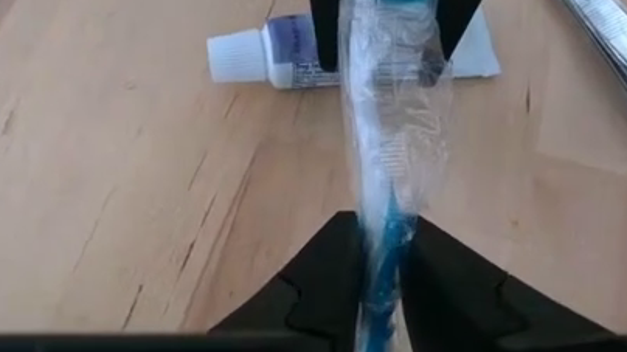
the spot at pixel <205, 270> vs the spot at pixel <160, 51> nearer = The spot at pixel <205, 270>.
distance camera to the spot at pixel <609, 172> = 167 millimetres.
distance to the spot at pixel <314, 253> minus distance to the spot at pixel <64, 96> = -96 millimetres.
